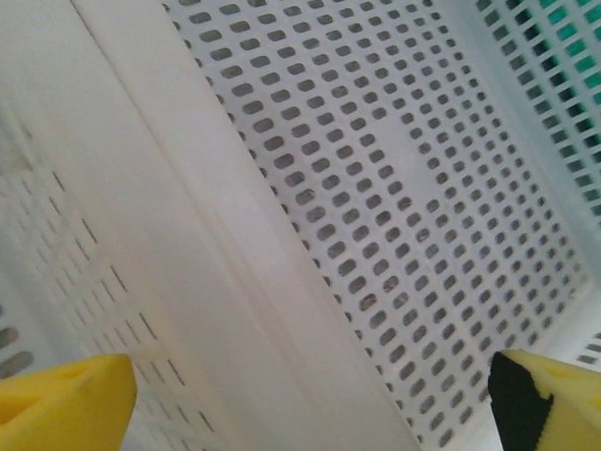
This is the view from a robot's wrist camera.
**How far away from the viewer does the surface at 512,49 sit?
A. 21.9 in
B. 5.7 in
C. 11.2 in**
C. 11.2 in

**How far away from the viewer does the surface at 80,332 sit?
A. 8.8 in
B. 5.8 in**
B. 5.8 in

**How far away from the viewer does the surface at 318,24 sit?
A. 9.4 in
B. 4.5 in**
A. 9.4 in

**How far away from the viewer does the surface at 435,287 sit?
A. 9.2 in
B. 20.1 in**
A. 9.2 in

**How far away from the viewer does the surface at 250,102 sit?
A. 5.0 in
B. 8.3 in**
B. 8.3 in

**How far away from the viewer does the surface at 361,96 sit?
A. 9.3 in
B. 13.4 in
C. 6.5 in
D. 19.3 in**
A. 9.3 in

